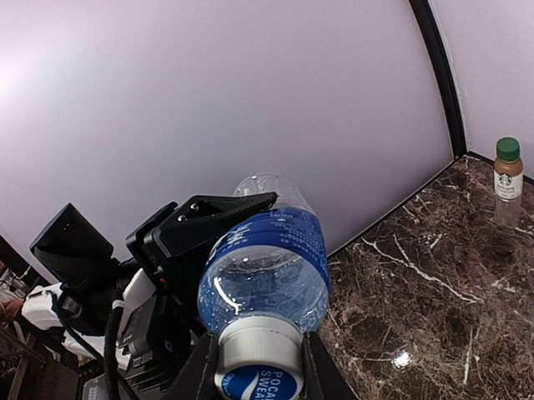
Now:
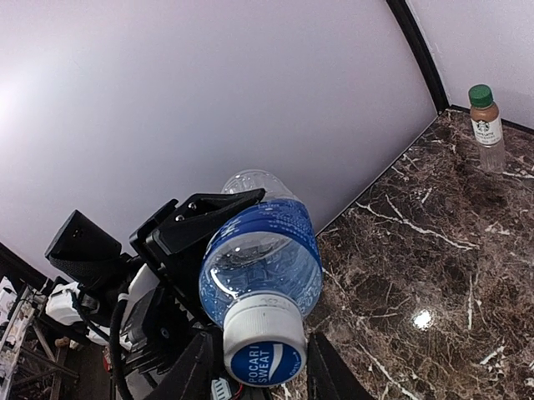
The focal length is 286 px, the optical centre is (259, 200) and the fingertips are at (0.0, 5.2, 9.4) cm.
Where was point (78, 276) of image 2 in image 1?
[64, 273]
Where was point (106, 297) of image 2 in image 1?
[90, 301]
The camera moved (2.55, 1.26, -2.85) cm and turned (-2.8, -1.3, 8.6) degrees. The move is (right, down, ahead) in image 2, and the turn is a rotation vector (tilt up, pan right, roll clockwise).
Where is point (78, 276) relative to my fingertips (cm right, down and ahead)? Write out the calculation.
In image 1: (64, 273)
Lens distortion: too large to triangulate
Depth ≈ 22.7 cm
Right of the camera ≈ -17.1 cm
Down from the camera ≈ 7.2 cm
Offset = (right, down, depth) − fingertips = (-17.1, 7.2, 22.7) − (0.0, 5.2, 9.4) = (-17.1, 2.0, 13.3) cm
Would closing now pinch that exact spot? no
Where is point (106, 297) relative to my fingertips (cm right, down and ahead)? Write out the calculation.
In image 1: (90, 301)
Lens distortion: too large to triangulate
Depth ≈ 24.9 cm
Right of the camera ≈ -15.4 cm
Down from the camera ≈ 9.7 cm
Offset = (right, down, depth) − fingertips = (-15.4, 9.7, 24.9) − (0.0, 5.2, 9.4) = (-15.4, 4.5, 15.5) cm
Would closing now pinch that exact spot? no
